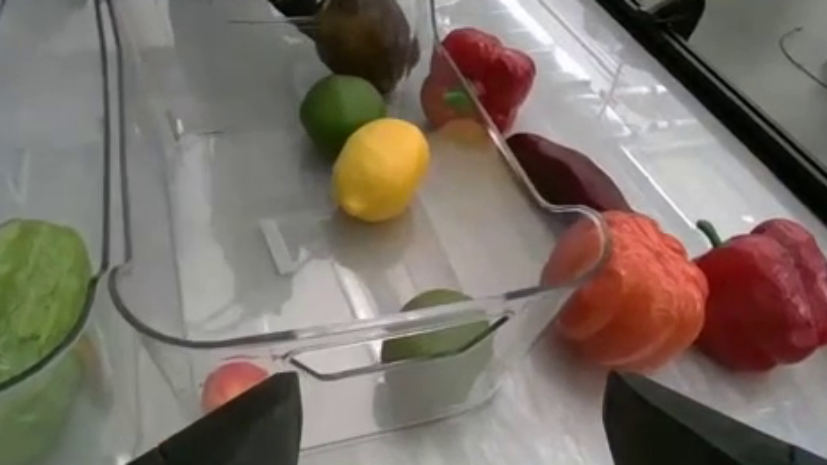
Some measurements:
lateral correction for the yellow fruit located at x=382, y=161 = left
remaining stroke from the gripper tips to the yellow fruit located at x=382, y=161 (centimeters) = 23
Wrist-cam up/down from the gripper's centerline toward the yellow fruit located at x=382, y=161 = up
the red pepper located at x=770, y=307 left or right of hand = right
approach-axis distance from the jaw tips to the red pepper located at x=770, y=307 (centimeters) = 17
